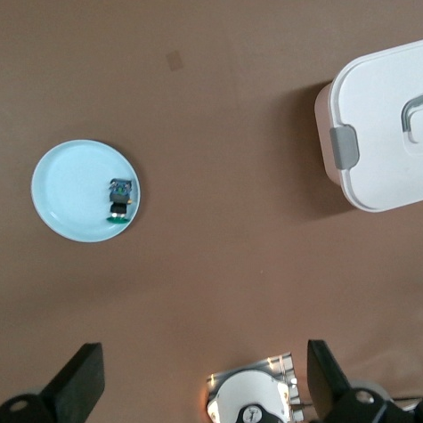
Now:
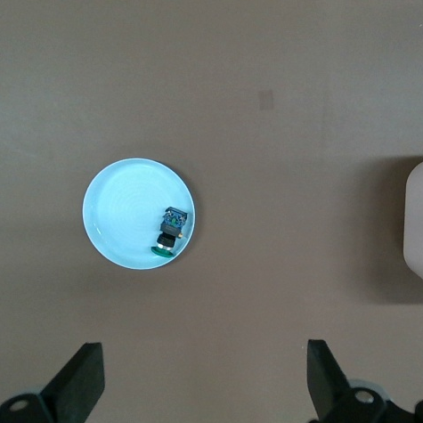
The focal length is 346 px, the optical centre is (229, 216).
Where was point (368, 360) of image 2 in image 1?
[318, 268]
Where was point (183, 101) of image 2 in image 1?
[98, 78]
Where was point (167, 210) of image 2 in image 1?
[112, 182]
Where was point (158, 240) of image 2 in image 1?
[111, 211]
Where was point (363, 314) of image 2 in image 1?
[306, 231]
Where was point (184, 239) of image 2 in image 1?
[134, 203]
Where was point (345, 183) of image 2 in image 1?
[264, 121]
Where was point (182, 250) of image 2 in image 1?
[135, 214]
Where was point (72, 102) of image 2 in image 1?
out of view
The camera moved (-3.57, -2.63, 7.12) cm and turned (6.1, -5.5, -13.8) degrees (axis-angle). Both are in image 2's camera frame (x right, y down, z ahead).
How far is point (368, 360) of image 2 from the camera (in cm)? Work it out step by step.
Same point in image 1: (318, 268)
Lens distortion: small
Corrected for the turn = (318, 268) rotated by (-6.1, 5.5, 13.8) degrees = (336, 333)
Shift in x = 336 - 368 = -32 px
Pixels from centre = 336 - 229 = 107 px
Depth = (focal length × move right - pixels from centre × move ahead) / shift = (346 × (-3.57) - 107 × 7.12) / (-32) = (-1235.22 - 761.84) / (-32) = -1997.06 / (-32) = 62.4 cm
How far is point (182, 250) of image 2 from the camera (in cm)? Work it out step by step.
Same point in image 1: (135, 214)
Lens distortion: small
Corrected for the turn = (135, 214) rotated by (-6.1, 5.5, 13.8) degrees = (168, 232)
Shift in y = 232 - 250 = -18 px
Pixels from centre = 232 - 216 = 16 px
Depth = (focal length × move down - pixels from centre × move ahead) / shift = (346 × (-2.63) - 16 × 7.12) / (-18) = (-909.98 - 113.92) / (-18) = -1023.9 / (-18) = 56.9 cm
